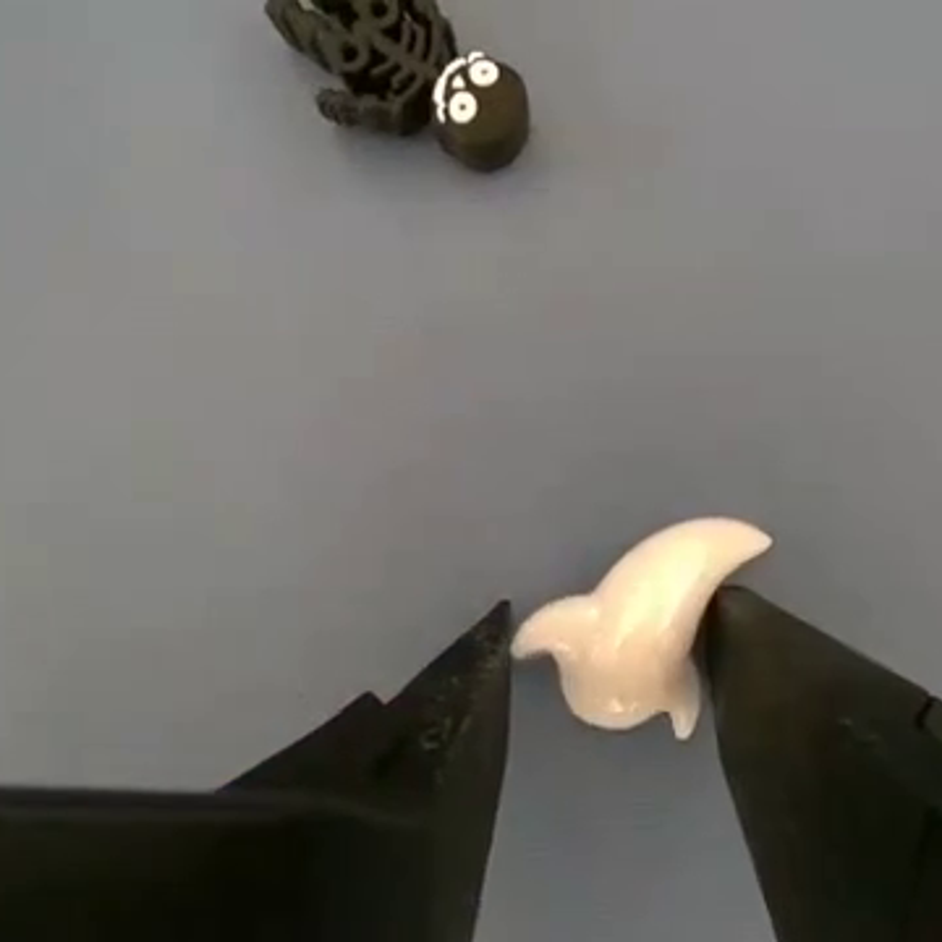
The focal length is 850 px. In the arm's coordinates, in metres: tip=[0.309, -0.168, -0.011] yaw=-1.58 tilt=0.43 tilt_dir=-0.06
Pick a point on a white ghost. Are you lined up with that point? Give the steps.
White ghost: pixel (616, 631)
Where the gripper would land: (593, 627)
Gap right in the picture ≈ 0.001 m
Gap up in the picture ≈ 0.001 m
Picture right, in the arm's axes = (cos(yaw), sin(yaw)) = (cos(-1.58), sin(-1.58)) = (-0.009, -1.000)
Picture up, in the arm's axes = (-sin(yaw), cos(yaw)) = (1.000, -0.009)
Move = gap right × picture right + gap up × picture up = 0.001 × (-0.009, -1.000) + 0.001 × (1.000, -0.009) = (0.001, -0.001) m
Target = tip + move = (0.309, -0.168) + (0.001, -0.001) = (0.310, -0.169) m
Length of the move = √(0.001² + (-0.001)²) = 0.001 m
Lined up (within 0.02 m)? 0.001 < 0.02, so yes
